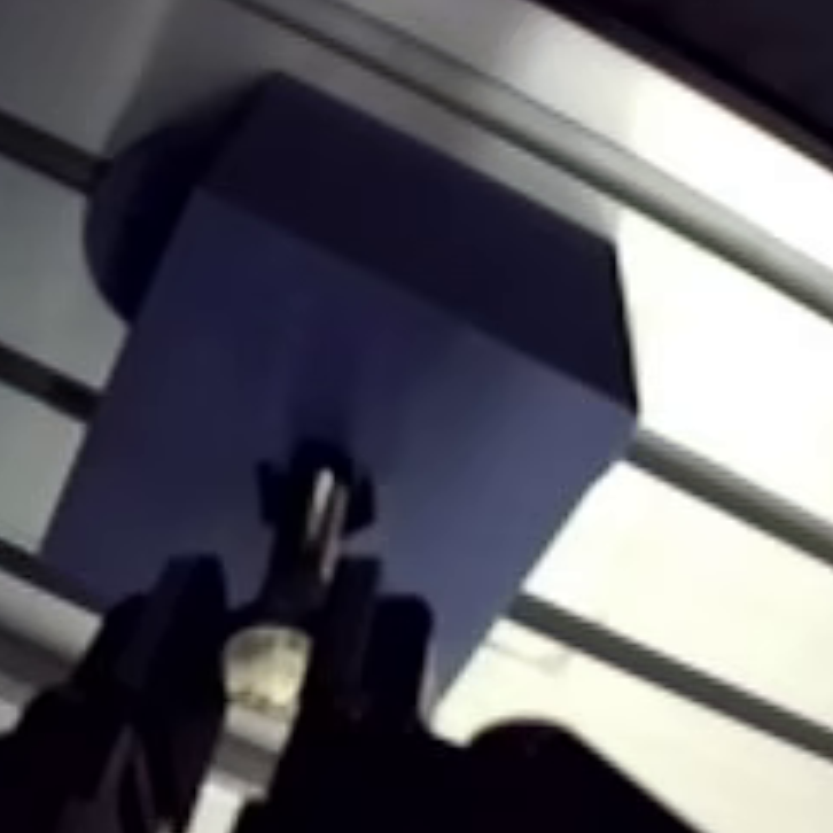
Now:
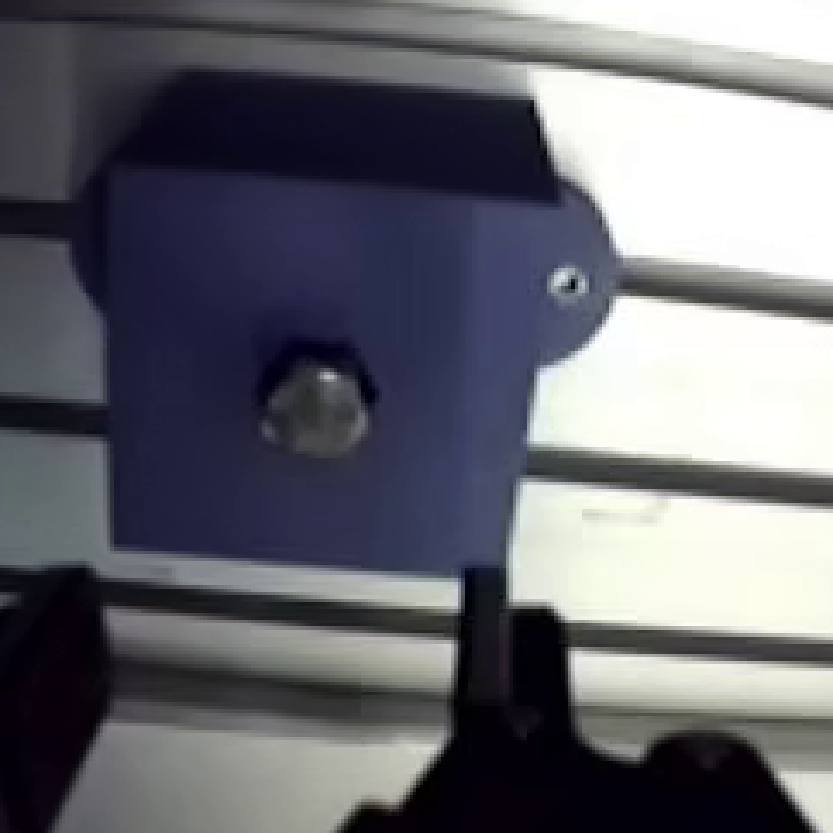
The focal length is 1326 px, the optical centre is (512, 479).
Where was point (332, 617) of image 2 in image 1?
hidden
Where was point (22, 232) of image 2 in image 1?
[44, 170]
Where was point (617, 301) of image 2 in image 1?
[615, 467]
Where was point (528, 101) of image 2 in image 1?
[608, 243]
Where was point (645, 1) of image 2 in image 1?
[755, 187]
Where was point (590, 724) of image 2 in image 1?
hidden
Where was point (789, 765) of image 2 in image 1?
out of view
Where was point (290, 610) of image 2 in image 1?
hidden
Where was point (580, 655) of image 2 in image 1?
hidden
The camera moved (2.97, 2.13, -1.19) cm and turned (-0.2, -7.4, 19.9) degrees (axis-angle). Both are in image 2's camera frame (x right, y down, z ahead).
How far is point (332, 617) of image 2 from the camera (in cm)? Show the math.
Same point in image 1: hidden, so can't triangulate
Estimated depth ≈ 33.8 cm
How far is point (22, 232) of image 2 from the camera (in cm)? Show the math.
Same point in image 1: (44, 170)
Lens distortion: too large to triangulate
Estimated depth ≈ 27.8 cm
